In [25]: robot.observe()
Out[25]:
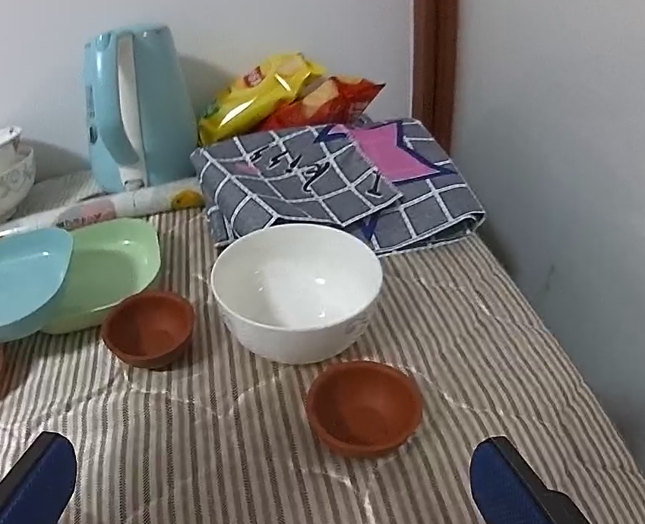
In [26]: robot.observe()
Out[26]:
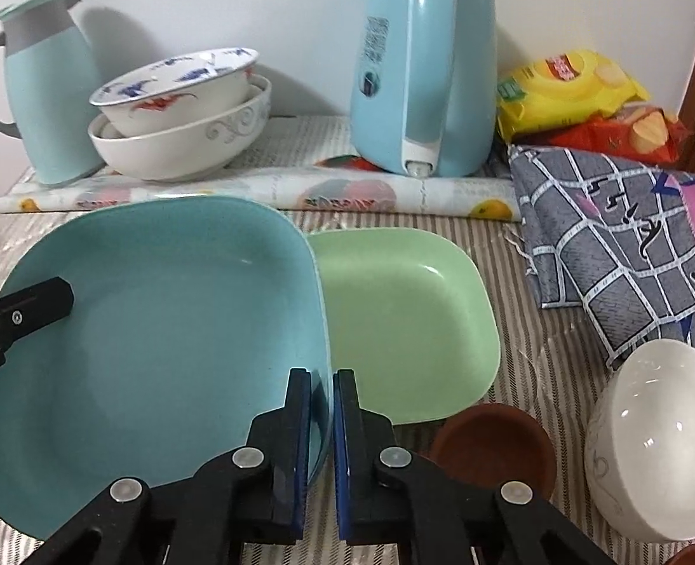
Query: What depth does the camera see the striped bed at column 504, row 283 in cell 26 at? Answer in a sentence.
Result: It's 28.3cm away.
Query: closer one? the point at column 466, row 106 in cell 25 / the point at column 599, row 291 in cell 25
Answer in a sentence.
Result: The closer one is the point at column 599, row 291 in cell 25.
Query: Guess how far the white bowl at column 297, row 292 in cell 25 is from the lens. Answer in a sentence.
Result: I'd say 37.0cm.
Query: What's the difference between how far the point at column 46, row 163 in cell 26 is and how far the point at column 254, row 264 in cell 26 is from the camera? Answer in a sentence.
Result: It's 17.0cm farther away.
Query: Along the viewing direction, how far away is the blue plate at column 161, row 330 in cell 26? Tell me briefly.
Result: Close to 16.3cm.
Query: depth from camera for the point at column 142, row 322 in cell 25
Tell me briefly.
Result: Maybe 35.0cm.
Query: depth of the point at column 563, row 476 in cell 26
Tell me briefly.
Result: Depth: 18.9cm.
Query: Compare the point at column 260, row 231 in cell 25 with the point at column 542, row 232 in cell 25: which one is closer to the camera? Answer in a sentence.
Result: The point at column 260, row 231 in cell 25 is closest.
